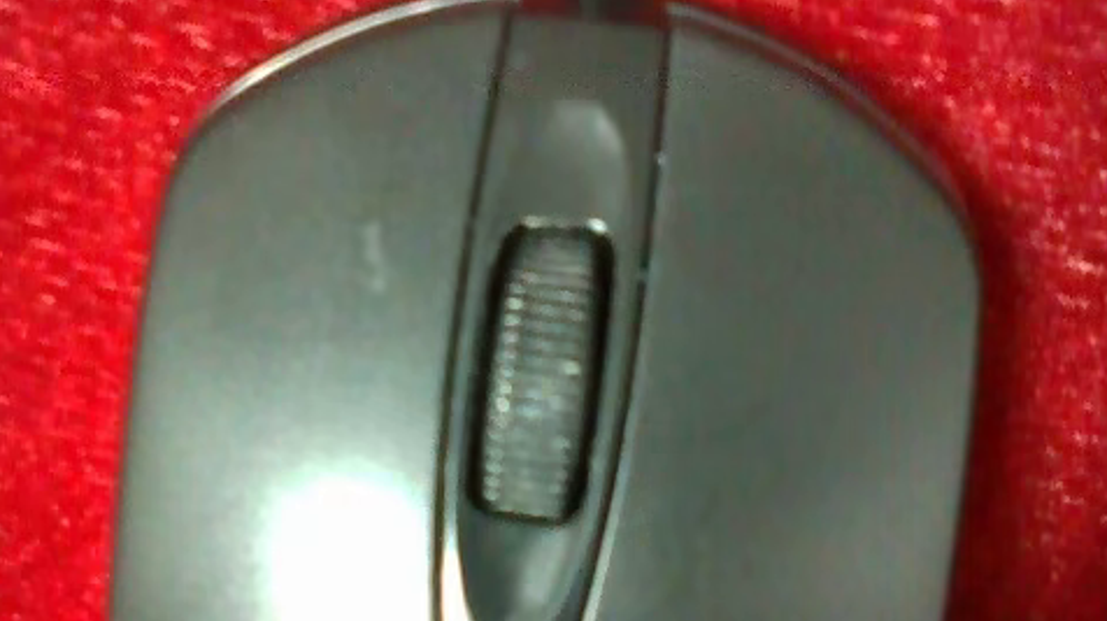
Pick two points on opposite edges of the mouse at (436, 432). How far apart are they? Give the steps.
Real size ≈ 5.7 cm
Edges: (130, 391), (958, 502)
Size in the image = √((958 - 130)² + (502 - 391)²) = 835 px
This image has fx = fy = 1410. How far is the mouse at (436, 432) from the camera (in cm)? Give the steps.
Distance = focal length × real size / size in the image = 1410 × 5.7 / 835 = 9.6 cm
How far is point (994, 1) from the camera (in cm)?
10.5
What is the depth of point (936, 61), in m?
0.107
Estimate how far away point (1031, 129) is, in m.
0.108
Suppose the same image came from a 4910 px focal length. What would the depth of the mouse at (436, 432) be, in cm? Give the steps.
Distance = focal length × real size / size in the image = 4910 × 5.7 / 835 = 33.5 cm
